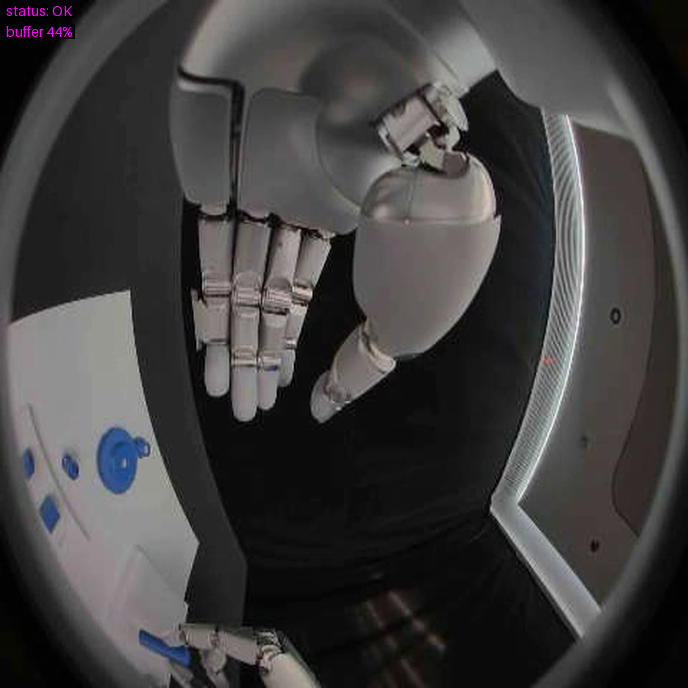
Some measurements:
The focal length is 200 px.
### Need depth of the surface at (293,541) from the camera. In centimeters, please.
80.7 cm

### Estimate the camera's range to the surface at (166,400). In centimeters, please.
25.8 cm

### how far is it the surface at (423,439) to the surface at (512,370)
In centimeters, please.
67.1 cm

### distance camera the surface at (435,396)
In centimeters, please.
78.3 cm

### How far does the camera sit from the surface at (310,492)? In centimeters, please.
75.8 cm

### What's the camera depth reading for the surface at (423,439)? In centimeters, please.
82.0 cm

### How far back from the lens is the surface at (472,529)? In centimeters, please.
108.2 cm

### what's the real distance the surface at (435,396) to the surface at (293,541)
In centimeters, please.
91.7 cm

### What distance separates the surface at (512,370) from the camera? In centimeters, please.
89.3 cm

